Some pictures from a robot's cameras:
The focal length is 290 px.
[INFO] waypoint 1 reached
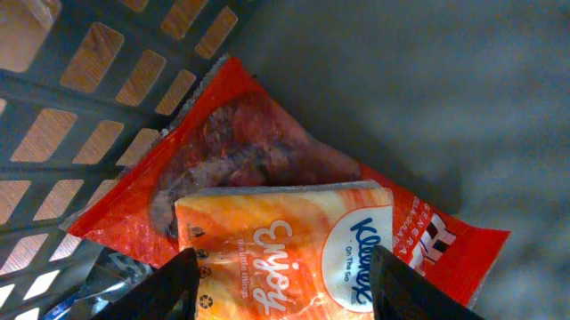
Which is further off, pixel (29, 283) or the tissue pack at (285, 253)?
Pixel (29, 283).
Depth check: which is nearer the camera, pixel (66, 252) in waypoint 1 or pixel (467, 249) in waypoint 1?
Pixel (467, 249) in waypoint 1.
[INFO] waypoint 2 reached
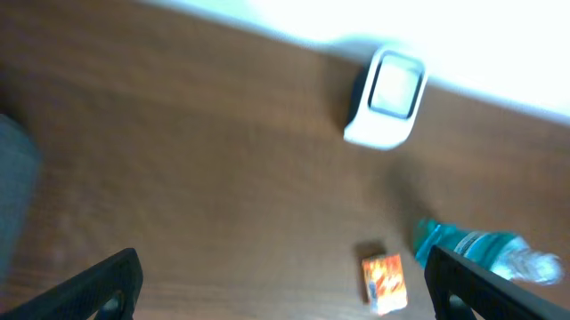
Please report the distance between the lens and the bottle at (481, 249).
Roughly 36.1 cm.
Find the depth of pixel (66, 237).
Roughly 36.7 cm.
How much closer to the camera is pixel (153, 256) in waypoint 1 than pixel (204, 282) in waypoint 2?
27.2 cm.
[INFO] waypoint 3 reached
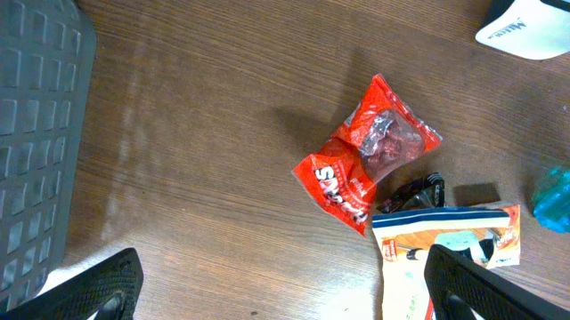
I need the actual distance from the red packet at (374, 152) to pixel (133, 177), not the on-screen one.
Roughly 28.0 cm.
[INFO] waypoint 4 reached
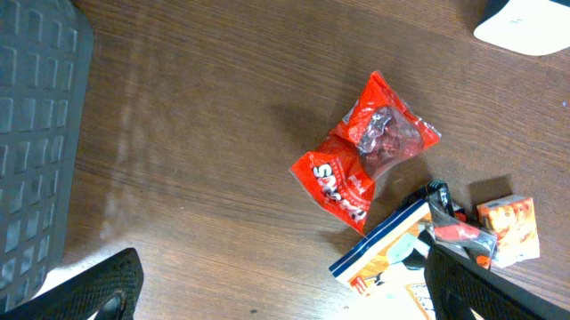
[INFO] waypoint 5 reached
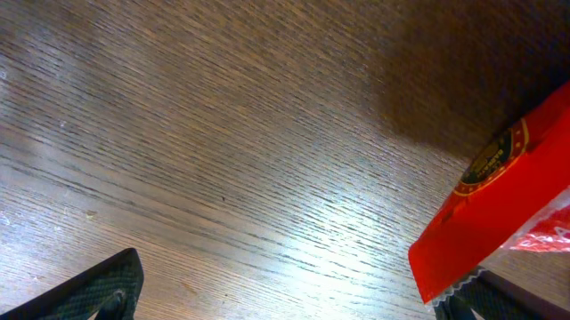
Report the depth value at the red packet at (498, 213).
Roughly 7.3 cm.
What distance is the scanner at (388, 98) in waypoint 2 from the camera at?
Roughly 42.1 cm.
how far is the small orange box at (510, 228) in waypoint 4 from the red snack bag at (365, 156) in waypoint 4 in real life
Roughly 19.2 cm.
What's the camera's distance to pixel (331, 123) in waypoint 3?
Roughly 33.8 cm.
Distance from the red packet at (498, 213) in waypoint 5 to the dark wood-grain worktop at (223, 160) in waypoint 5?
Roughly 9.4 cm.
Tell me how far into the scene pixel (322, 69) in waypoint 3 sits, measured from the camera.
Roughly 32.9 cm.
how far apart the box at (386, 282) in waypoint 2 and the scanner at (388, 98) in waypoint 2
Roughly 26.7 cm.
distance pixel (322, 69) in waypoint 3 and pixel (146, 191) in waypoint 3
Roughly 25.3 cm.
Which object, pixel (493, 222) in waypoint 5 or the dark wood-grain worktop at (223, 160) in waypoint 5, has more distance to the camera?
The dark wood-grain worktop at (223, 160) in waypoint 5.
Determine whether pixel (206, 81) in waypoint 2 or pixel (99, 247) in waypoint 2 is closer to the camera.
Pixel (99, 247) in waypoint 2.
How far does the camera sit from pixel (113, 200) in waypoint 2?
Roughly 38.6 cm.
